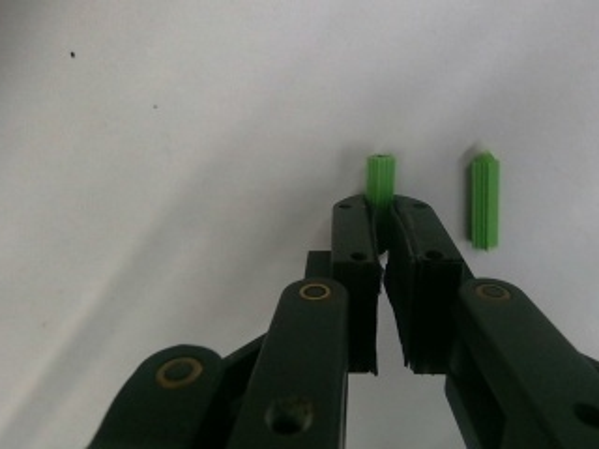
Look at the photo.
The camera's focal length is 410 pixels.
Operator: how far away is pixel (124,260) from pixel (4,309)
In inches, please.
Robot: 1.8 inches
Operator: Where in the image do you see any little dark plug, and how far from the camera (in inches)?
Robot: No little dark plug in view
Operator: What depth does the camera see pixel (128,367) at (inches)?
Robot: 5.5 inches
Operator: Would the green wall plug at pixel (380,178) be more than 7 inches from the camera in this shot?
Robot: No
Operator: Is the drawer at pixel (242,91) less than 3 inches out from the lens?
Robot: Not in this picture
